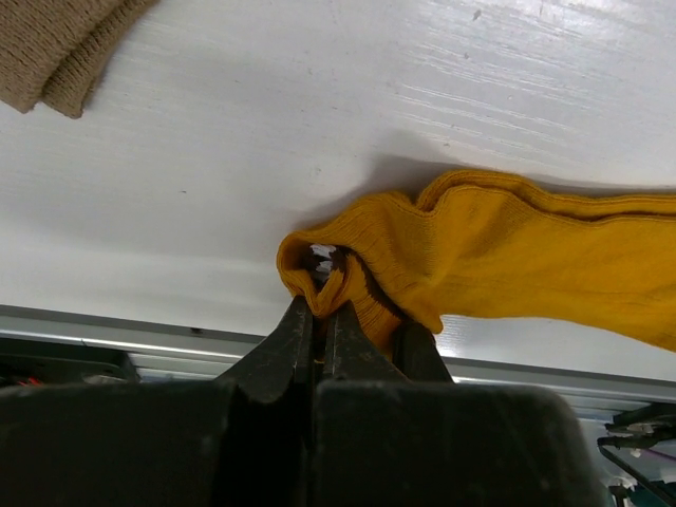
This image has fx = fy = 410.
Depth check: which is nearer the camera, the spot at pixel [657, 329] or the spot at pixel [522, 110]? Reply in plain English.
Of the spot at pixel [657, 329] and the spot at pixel [522, 110], nearest the camera position is the spot at pixel [522, 110].
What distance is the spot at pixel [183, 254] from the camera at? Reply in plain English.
As far as I can tell, the spot at pixel [183, 254] is 6.5 in from the camera.
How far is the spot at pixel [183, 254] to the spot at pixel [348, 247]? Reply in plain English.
The distance from the spot at pixel [183, 254] to the spot at pixel [348, 247] is 2.6 in.
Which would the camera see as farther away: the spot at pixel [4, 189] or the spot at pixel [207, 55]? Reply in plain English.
Looking at the spot at pixel [4, 189] and the spot at pixel [207, 55], the one further back is the spot at pixel [4, 189].
